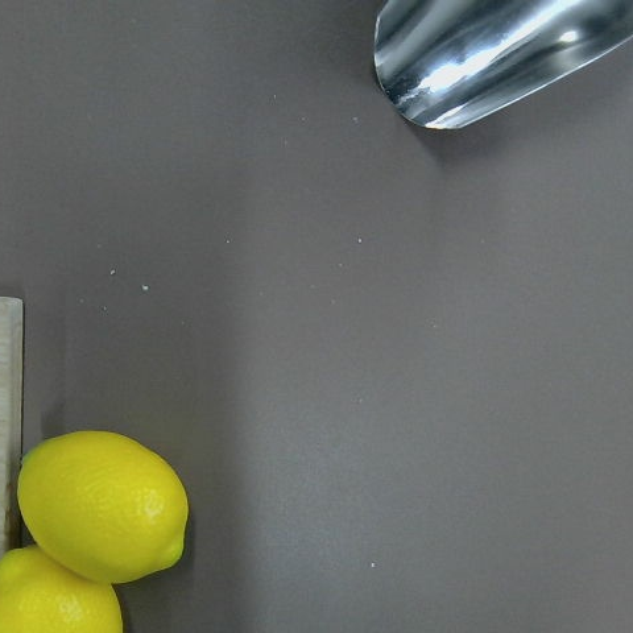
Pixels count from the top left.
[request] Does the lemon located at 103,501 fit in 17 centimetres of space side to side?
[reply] yep
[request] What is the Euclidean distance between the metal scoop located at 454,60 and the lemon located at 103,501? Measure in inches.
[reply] 10.6 inches
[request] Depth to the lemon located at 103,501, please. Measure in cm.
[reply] 28.4 centimetres
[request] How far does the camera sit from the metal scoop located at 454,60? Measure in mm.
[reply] 298 millimetres
